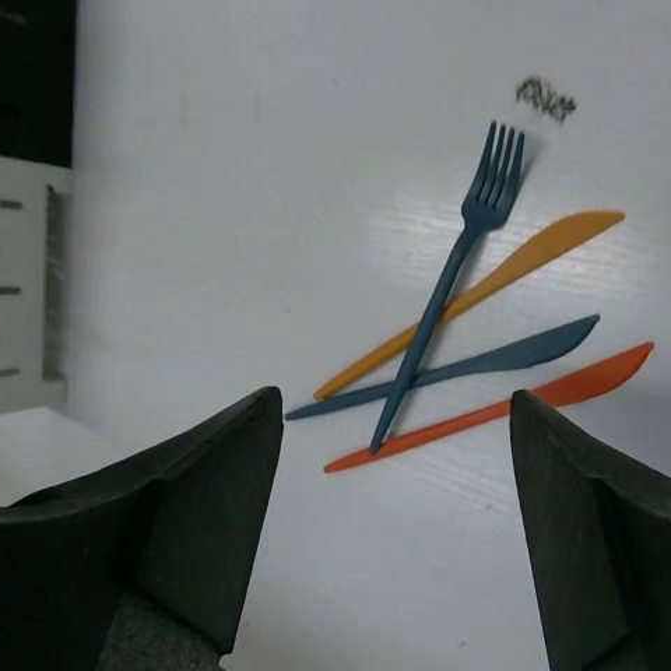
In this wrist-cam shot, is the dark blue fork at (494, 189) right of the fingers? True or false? true
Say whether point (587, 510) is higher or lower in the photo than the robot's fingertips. Lower.
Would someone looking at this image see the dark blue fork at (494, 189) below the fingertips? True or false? False.
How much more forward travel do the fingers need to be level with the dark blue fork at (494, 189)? About 0.135 m.
